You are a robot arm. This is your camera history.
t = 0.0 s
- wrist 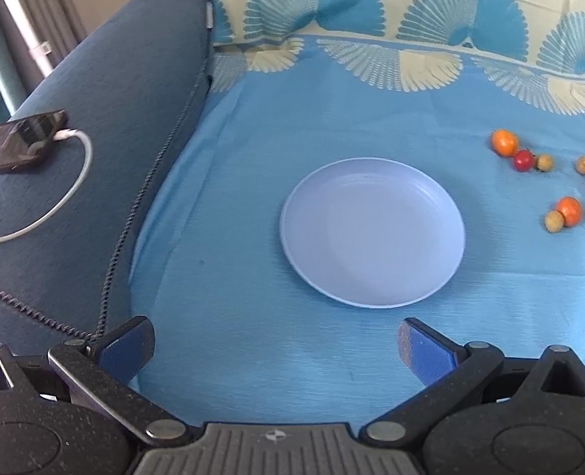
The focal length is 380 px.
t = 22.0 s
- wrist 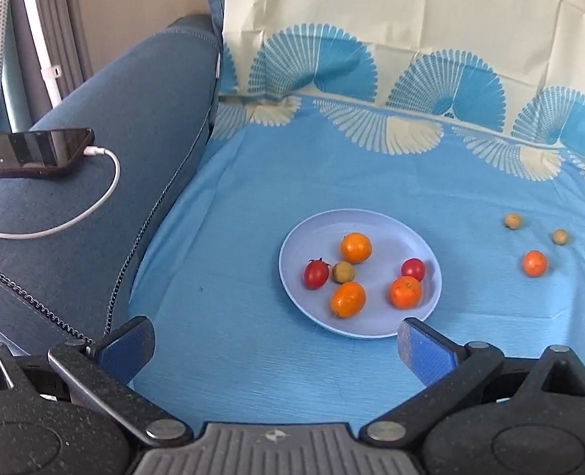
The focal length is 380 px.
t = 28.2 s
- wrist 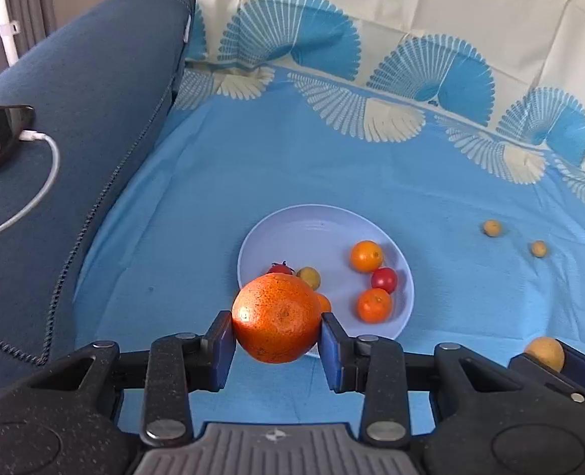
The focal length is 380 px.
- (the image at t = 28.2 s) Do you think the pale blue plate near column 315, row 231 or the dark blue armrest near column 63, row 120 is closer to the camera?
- The dark blue armrest
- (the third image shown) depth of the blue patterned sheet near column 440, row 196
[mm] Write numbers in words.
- Five hundred thirty-nine millimetres
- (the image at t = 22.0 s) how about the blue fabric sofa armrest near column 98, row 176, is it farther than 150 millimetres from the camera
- Yes
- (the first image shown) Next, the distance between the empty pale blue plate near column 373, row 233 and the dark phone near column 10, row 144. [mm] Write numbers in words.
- Three hundred ninety-seven millimetres
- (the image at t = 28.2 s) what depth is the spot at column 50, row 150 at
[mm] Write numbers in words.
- Two hundred seventy millimetres
